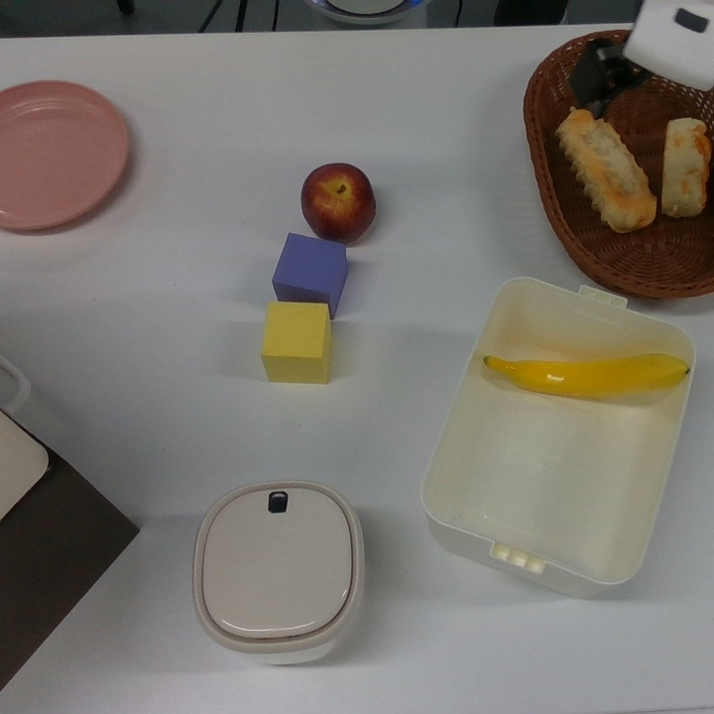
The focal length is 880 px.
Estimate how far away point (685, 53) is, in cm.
56.8
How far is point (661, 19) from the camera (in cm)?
56.8
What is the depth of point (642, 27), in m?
0.570
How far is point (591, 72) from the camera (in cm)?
69.0
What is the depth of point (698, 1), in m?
0.564
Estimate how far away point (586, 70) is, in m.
0.691
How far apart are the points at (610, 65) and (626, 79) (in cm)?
4.3
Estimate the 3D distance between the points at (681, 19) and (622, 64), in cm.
14.4
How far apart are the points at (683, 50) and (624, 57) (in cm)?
11.4
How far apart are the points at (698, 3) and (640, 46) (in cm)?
4.4
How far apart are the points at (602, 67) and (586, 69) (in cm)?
2.4
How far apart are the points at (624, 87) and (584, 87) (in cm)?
3.2
